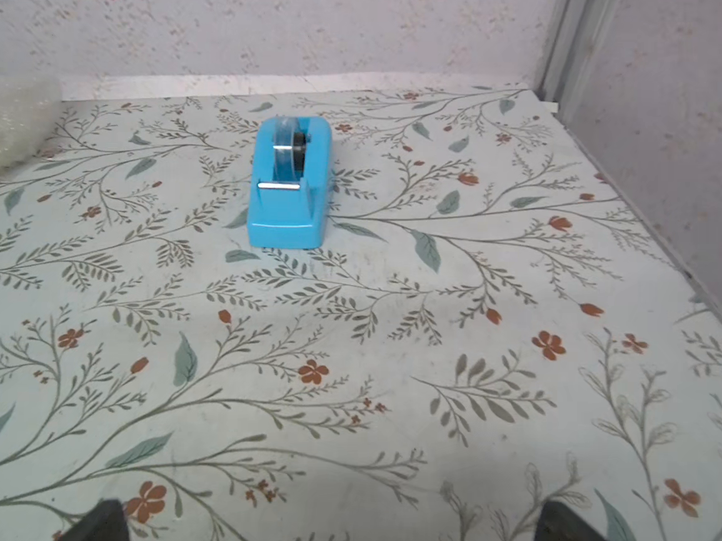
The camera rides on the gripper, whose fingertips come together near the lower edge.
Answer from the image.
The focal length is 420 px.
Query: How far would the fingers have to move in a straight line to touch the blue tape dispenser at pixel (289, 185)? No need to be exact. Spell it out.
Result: One hundred ninety-nine millimetres.
